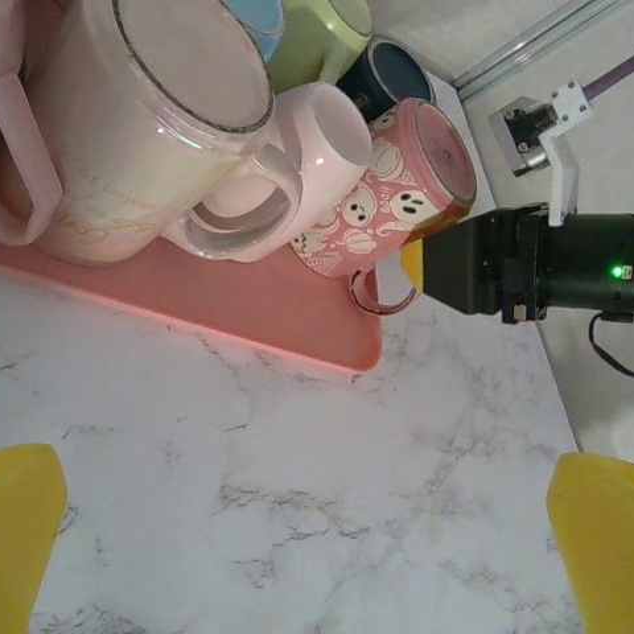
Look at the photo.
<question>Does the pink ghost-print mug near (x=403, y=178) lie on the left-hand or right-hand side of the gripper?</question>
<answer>Right</answer>
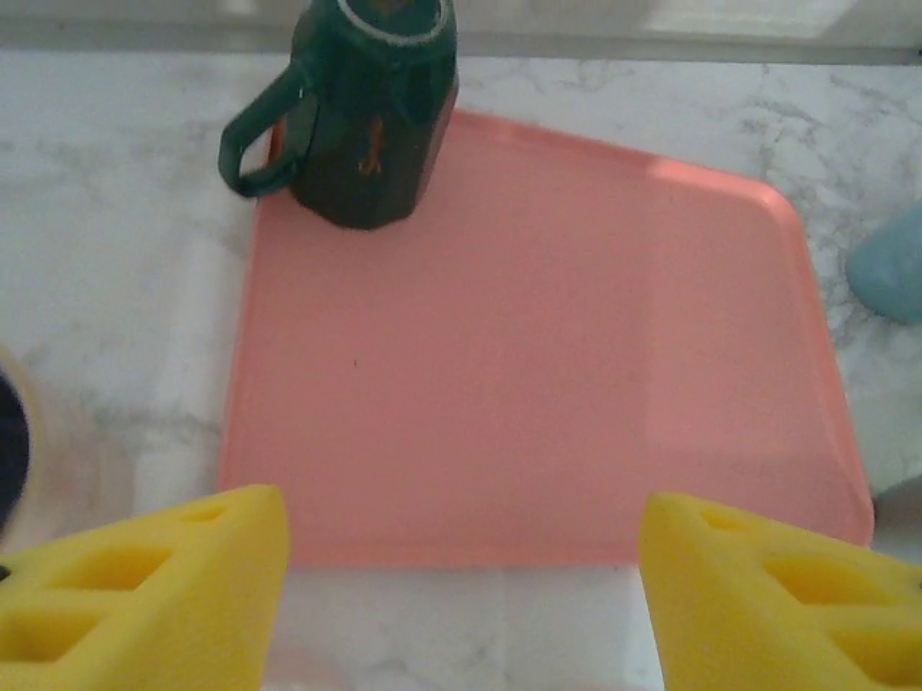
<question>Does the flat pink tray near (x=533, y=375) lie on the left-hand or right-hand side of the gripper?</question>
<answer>Right</answer>
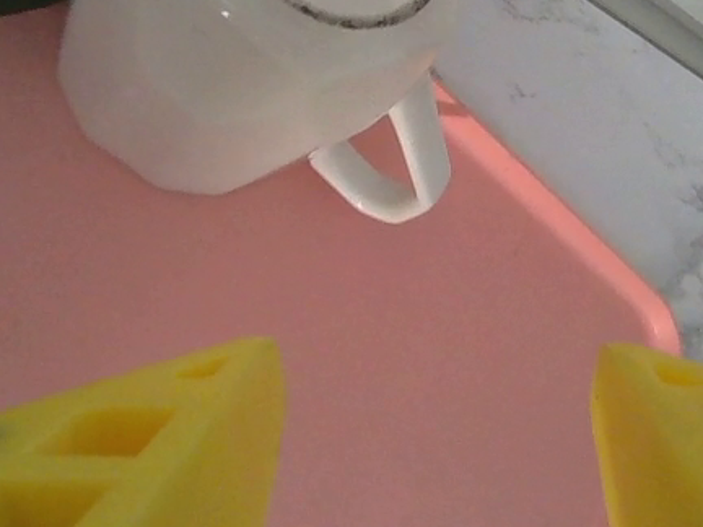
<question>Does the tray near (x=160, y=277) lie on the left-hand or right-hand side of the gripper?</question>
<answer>Left</answer>
